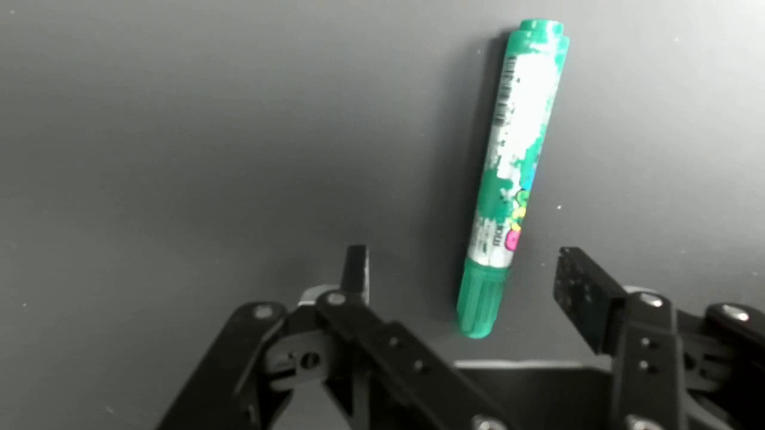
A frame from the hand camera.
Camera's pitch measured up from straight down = 17°
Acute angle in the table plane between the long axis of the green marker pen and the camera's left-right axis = 82°
